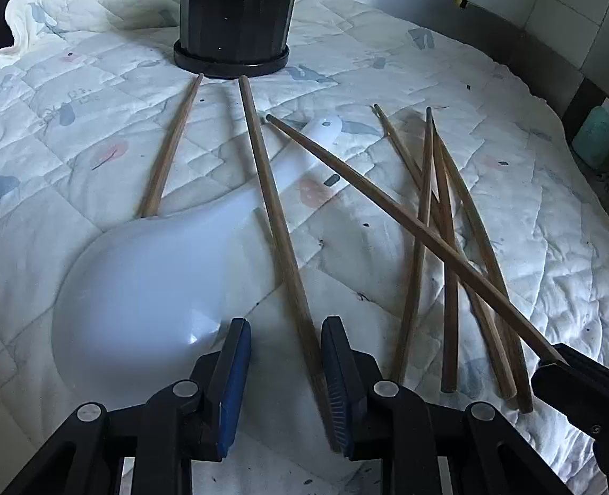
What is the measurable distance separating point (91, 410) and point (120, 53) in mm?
334

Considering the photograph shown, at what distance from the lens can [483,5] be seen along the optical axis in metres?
0.393

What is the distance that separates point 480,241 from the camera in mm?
178

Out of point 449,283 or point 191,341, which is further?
point 449,283

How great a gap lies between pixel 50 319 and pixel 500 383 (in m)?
0.207

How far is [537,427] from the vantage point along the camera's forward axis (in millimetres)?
119

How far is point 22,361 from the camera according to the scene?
9.1 centimetres

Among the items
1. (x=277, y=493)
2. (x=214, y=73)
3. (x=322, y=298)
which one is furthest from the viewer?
(x=214, y=73)

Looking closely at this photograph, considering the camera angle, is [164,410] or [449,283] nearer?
[164,410]

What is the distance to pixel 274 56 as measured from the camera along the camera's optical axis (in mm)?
256

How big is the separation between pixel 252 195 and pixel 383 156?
0.100 metres

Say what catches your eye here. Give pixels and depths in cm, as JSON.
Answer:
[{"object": "white rice paddle", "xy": [148, 266], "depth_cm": 11.9}, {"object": "black holder", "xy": [239, 12], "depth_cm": 20.3}, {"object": "quilted cloth", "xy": [20, 149], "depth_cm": 15.5}]

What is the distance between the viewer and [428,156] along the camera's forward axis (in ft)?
0.689

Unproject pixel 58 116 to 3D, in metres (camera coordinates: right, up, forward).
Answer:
(-0.186, 0.099, 0.180)

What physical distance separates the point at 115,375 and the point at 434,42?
530 mm

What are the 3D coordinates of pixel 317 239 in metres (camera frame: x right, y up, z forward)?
(0.006, 0.004, 0.159)

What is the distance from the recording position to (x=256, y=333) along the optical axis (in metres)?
0.125

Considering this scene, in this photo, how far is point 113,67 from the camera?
0.764 ft
